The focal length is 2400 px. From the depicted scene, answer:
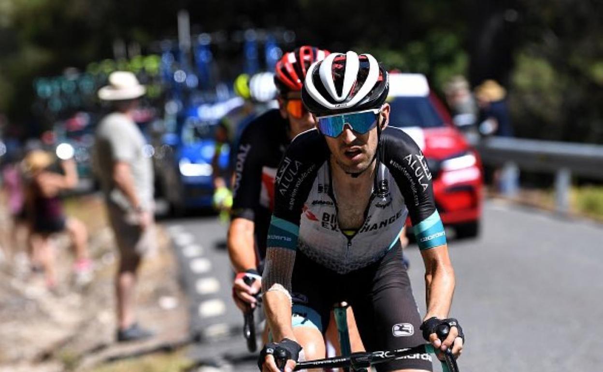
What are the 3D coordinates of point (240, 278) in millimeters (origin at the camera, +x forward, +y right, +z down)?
(10883, -277, 418)

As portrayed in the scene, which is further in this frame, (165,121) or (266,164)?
(165,121)

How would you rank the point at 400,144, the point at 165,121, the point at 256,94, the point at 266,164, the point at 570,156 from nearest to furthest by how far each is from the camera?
the point at 400,144, the point at 266,164, the point at 256,94, the point at 570,156, the point at 165,121

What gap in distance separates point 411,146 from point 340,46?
6251 cm

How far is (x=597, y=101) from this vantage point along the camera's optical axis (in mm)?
48344

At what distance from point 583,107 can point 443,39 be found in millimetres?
11690

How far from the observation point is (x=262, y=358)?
8.46 meters

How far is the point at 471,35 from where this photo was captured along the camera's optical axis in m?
50.5

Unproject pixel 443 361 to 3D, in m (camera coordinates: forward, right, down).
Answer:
(8.35, 0.50, 0.61)

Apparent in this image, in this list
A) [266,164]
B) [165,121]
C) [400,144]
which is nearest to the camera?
[400,144]

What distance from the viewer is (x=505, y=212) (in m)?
33.7

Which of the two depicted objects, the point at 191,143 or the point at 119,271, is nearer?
the point at 119,271

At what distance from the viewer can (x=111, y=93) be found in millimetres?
20328

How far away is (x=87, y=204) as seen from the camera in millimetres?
52812

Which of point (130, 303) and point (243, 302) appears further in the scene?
point (130, 303)

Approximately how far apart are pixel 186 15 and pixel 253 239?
65.1 meters

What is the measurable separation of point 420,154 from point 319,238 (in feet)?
2.66

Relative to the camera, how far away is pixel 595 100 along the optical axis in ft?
159

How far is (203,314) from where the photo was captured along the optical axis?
69.4ft

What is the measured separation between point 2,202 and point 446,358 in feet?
187

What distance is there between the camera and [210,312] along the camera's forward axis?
2131 centimetres

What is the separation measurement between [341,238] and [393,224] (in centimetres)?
22

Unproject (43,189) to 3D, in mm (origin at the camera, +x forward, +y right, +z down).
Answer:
(29469, -3167, 39)
